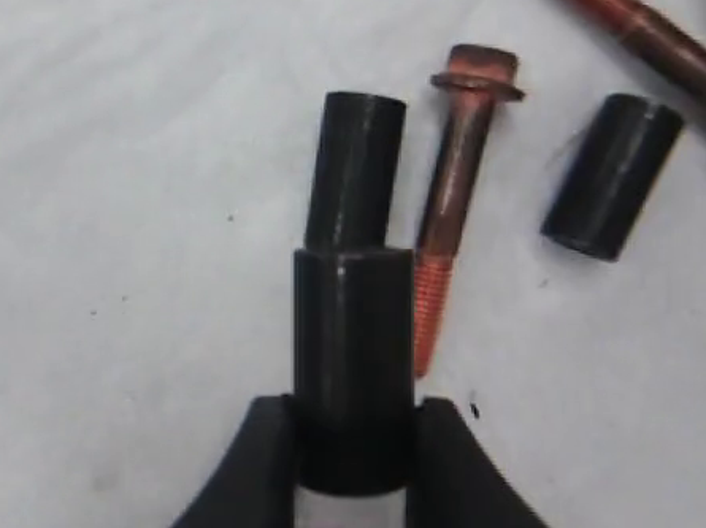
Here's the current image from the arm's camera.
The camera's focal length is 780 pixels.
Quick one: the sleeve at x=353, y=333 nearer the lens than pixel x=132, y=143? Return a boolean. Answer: True
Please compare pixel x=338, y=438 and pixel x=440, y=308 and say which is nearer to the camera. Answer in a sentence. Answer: Between pixel x=338, y=438 and pixel x=440, y=308, the one that comes first in depth is pixel x=338, y=438.
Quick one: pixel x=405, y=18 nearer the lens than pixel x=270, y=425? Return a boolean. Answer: False
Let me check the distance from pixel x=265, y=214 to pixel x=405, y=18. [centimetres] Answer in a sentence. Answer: The vector from pixel x=265, y=214 to pixel x=405, y=18 has a length of 5.4 cm.
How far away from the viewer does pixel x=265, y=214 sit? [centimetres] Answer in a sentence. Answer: Measured from the camera, pixel x=265, y=214 is 17.7 cm away.
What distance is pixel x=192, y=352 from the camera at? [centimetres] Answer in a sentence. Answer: Measured from the camera, pixel x=192, y=352 is 18.0 cm away.
